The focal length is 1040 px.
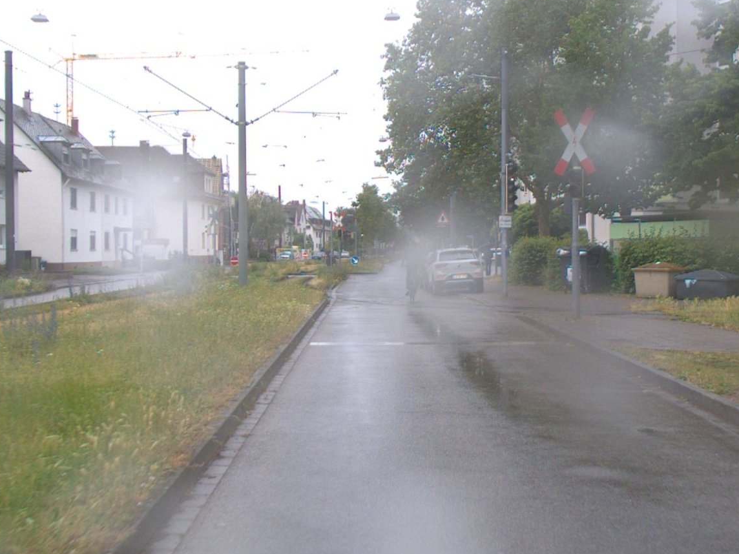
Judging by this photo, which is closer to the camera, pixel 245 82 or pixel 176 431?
pixel 176 431

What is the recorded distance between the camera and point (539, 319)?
20570mm

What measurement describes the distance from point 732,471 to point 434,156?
5547 centimetres

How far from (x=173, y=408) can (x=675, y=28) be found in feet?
128

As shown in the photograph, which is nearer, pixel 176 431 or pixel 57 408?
pixel 176 431

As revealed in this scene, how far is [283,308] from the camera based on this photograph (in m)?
20.4

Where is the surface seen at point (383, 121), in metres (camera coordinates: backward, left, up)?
(-60.25, -0.79, 8.64)

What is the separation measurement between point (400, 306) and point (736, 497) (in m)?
21.7

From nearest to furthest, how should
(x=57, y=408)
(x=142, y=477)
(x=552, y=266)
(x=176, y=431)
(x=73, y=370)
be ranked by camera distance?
(x=142, y=477) → (x=176, y=431) → (x=57, y=408) → (x=73, y=370) → (x=552, y=266)

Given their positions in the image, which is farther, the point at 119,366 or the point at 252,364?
the point at 252,364

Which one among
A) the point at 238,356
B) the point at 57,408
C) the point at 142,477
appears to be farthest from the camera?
the point at 238,356

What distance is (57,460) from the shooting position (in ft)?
21.1

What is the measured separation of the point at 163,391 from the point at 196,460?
1997 millimetres

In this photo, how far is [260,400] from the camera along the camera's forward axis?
1050 centimetres

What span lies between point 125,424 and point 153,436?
1.68 feet

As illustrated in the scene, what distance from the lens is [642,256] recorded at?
2978 centimetres

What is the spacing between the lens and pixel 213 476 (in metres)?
7.14

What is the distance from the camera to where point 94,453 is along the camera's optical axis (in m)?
6.73

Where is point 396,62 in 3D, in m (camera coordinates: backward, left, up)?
(-57.67, -1.48, 11.35)

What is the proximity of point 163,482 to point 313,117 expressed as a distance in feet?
93.0

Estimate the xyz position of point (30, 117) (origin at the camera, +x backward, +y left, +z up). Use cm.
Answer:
(-7670, 2465, 1109)

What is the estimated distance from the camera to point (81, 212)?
75166mm

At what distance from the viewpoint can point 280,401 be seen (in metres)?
10.8
